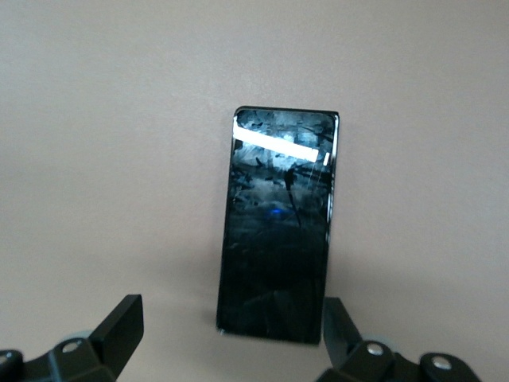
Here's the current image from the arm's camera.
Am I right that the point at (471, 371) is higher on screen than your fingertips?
no
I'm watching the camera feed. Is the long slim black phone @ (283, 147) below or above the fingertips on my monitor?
above
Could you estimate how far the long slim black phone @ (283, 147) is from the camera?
19.7 cm
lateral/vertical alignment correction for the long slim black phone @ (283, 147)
2.8 cm right, 8.4 cm up
